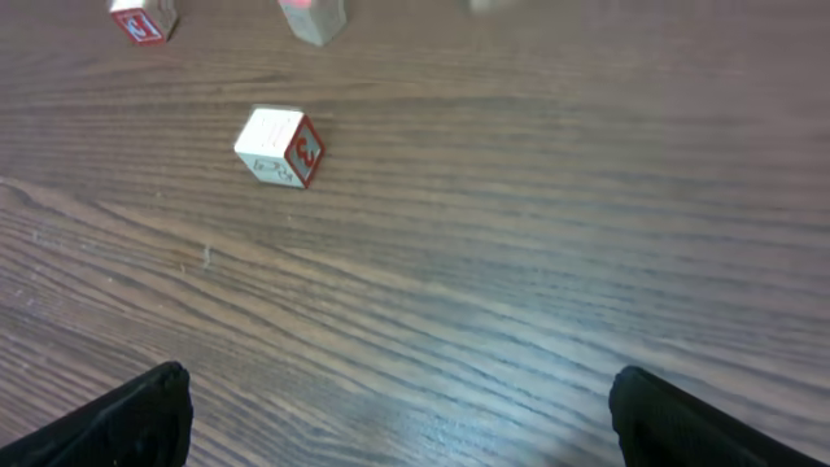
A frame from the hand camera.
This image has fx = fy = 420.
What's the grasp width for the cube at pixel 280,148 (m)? I'd say 0.042 metres.
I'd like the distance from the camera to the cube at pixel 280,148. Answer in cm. The depth is 21.1 centimetres.
